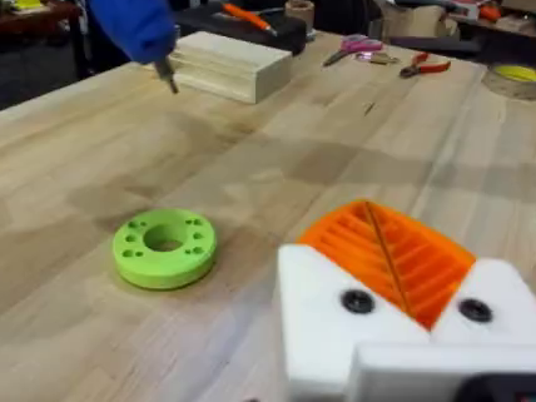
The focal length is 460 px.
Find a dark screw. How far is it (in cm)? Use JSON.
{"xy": [356, 299], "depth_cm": 11.6}
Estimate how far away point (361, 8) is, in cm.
156.7
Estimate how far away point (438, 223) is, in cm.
46.1
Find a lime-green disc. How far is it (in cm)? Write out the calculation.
Pixel: (164, 243)
Edges: (113, 249), (214, 249)
Size in the image = 214 − 113 = 101 px
Actual size ≈ 8.4 cm
Distance from the camera = focal length × actual size / size in the image = 460 × 8.4 / 101 = 38.3 cm
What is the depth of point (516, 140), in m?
0.62
